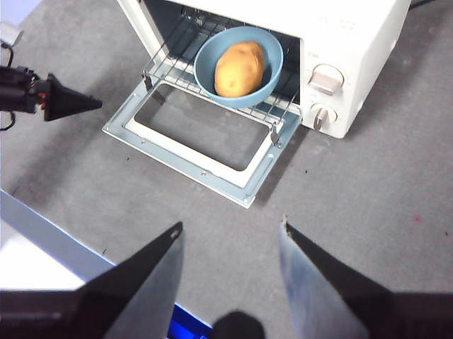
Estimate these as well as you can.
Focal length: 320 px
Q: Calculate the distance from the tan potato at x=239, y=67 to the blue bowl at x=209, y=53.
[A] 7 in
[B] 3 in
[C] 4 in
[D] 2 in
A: [B] 3 in
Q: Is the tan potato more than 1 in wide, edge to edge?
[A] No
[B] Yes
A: [B] Yes
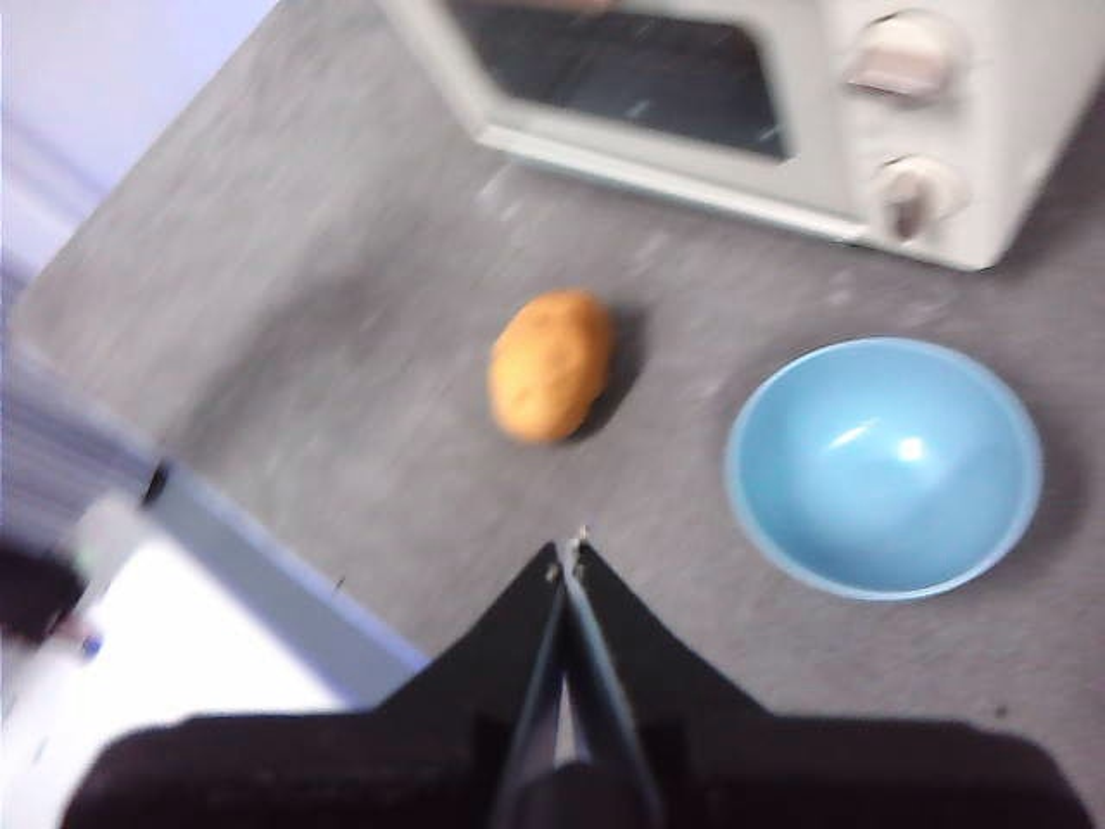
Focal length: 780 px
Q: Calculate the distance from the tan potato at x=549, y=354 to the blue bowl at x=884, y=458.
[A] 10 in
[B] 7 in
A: [B] 7 in
